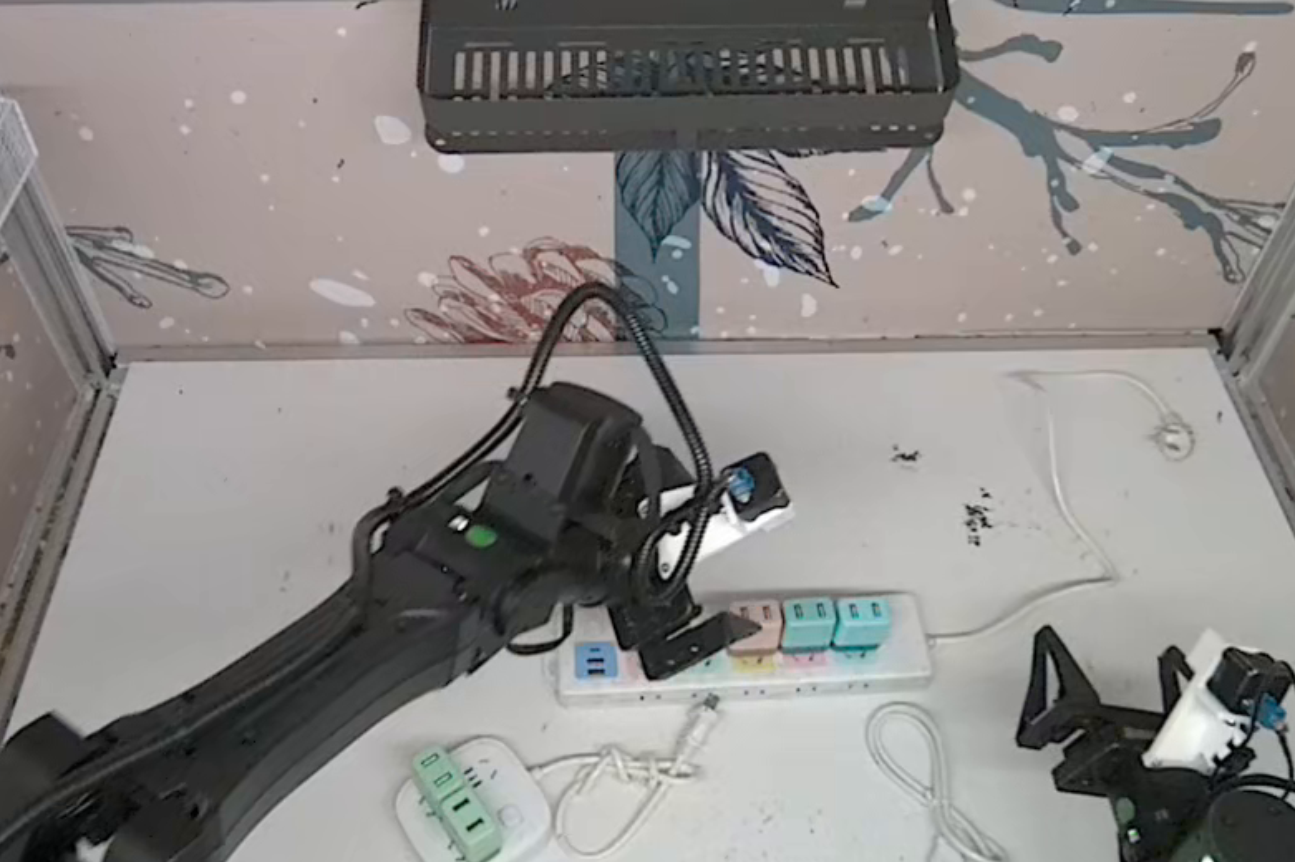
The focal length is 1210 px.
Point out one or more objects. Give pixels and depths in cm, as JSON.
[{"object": "white power strip cable", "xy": [1043, 536], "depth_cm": 108.3}]
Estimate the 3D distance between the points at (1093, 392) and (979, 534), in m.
0.216
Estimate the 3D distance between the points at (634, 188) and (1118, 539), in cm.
54.7
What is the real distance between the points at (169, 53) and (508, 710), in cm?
62.0
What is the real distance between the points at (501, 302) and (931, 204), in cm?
43.6
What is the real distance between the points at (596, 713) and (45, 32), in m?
0.725
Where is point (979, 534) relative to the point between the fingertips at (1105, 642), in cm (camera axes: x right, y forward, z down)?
-0.4, 26.4, -5.5
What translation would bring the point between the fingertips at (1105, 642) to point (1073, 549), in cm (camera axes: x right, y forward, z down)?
7.9, 25.9, -4.2
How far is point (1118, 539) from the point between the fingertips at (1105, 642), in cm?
29.3
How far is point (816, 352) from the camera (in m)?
1.264
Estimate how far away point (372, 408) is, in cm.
120.6
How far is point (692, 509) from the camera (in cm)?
70.2
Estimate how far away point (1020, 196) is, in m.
1.145
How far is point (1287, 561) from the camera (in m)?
1.073
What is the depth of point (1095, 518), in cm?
109.2
